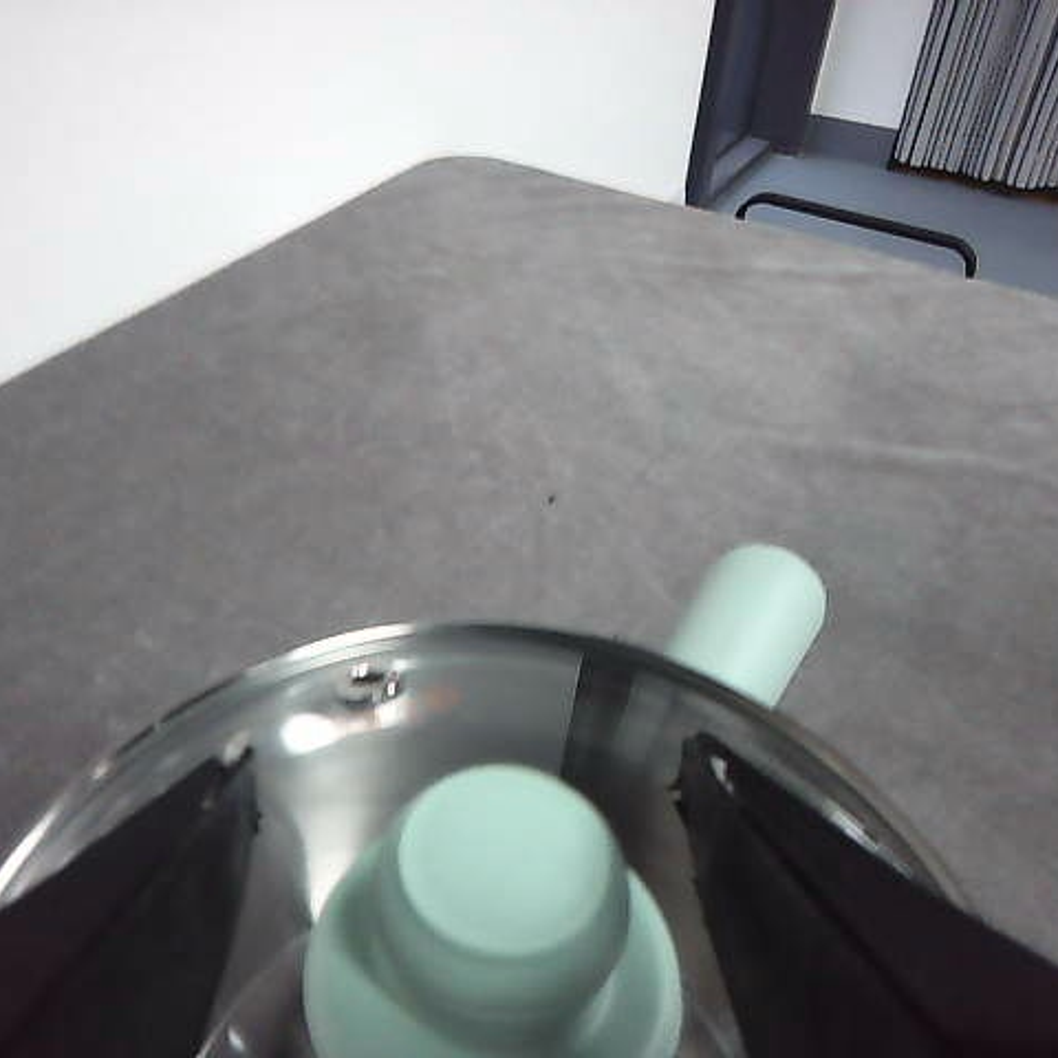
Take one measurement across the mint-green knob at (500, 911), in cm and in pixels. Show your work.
Physical size ~ 4.5 cm
Edge pixels: (325, 911), (657, 911)
Size in the image = 657 - 325 = 332 px
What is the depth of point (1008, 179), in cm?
293.4
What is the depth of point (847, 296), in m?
0.648
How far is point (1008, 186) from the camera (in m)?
2.948
